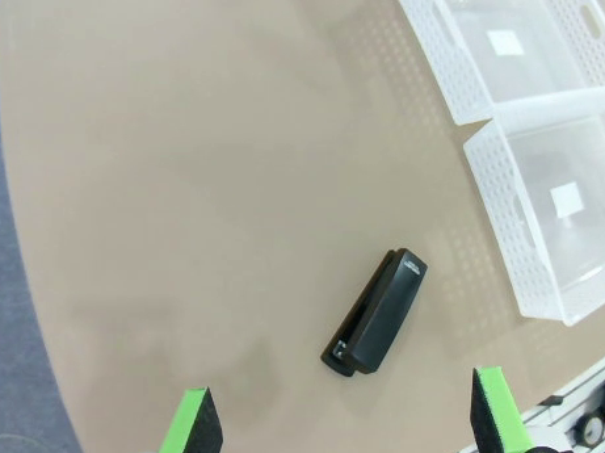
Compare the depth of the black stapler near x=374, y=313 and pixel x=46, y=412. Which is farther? Pixel x=46, y=412.
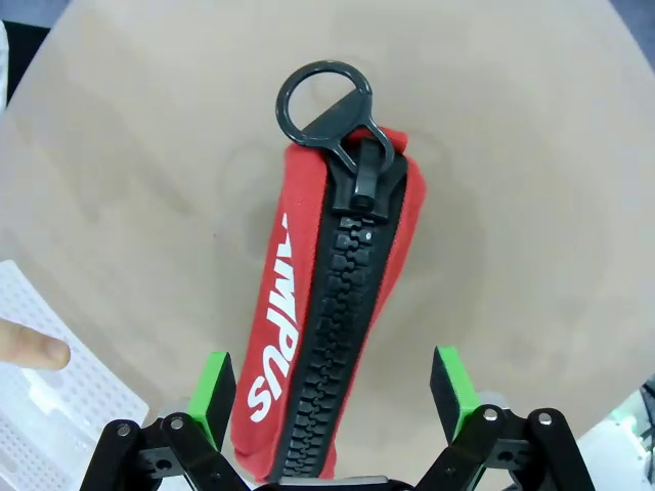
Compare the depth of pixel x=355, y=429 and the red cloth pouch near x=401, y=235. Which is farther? Pixel x=355, y=429.
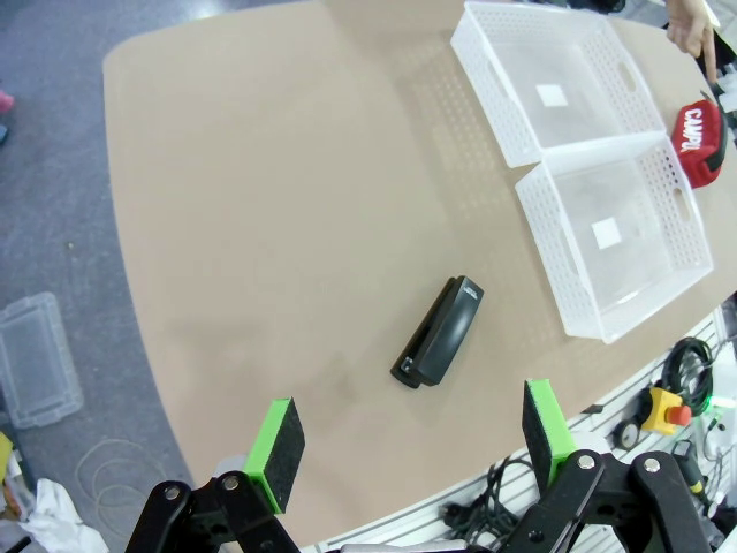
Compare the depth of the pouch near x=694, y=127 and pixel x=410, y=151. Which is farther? The pouch near x=694, y=127.
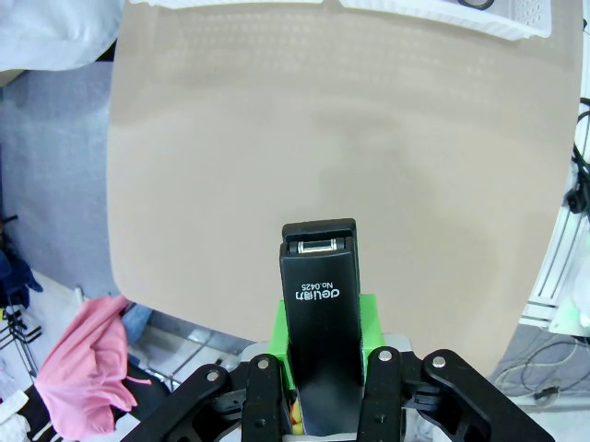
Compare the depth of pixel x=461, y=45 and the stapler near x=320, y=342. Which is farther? Pixel x=461, y=45.
